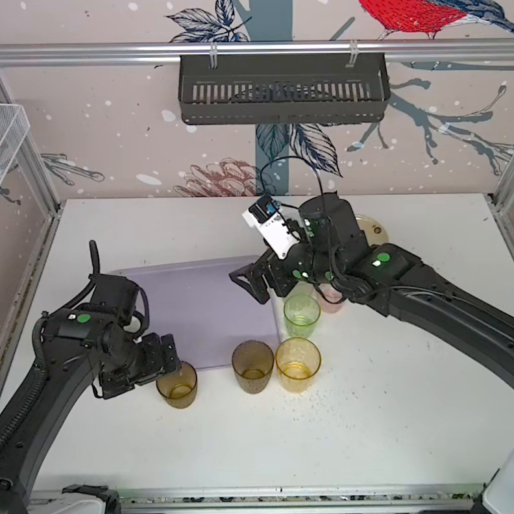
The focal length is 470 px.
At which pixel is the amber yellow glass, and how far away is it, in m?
(297, 360), 0.929 m
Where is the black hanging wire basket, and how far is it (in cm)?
(281, 91), 105.9 cm
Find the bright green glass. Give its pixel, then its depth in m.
(300, 313), 0.989 m
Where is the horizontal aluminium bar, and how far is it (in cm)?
(180, 52), 92.6 cm
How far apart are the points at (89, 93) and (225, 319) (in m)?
0.576
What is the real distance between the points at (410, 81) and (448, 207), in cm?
36.3
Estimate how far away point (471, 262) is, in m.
1.099
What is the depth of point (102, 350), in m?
0.579
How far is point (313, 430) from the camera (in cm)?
86.3
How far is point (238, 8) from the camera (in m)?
0.911
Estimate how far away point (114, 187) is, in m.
1.231
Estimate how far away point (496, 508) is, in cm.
62.8
